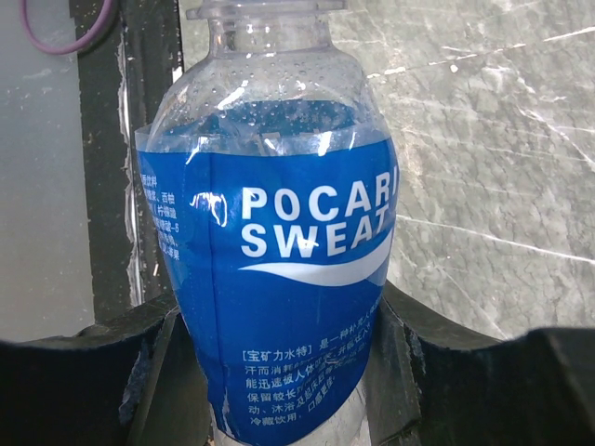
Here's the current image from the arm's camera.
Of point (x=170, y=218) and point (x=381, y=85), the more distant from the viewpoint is point (x=381, y=85).
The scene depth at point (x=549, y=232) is 12 in.
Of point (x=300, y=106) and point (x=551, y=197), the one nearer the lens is point (x=300, y=106).
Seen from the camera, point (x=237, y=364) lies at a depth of 3 in.
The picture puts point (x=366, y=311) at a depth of 3 in.
